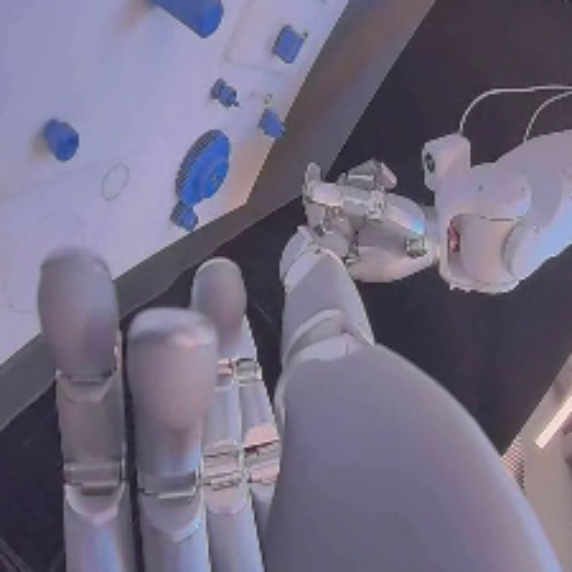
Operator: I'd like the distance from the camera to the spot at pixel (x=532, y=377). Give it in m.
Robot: 1.04 m.
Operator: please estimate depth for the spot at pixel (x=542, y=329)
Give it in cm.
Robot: 100 cm.
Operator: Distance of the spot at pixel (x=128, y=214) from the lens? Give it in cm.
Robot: 26 cm.
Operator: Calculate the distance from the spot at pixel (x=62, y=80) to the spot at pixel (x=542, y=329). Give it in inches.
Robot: 53 in.
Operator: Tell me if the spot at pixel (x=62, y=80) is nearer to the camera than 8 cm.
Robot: No.
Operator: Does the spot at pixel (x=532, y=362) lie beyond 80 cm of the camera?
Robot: Yes.
